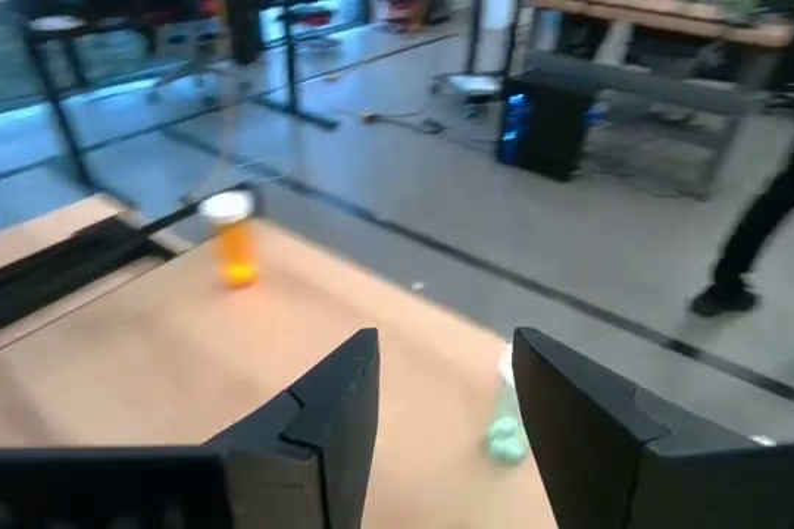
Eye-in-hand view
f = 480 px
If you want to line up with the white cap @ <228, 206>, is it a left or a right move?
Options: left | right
left
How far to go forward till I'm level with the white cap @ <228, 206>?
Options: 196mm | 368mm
196mm
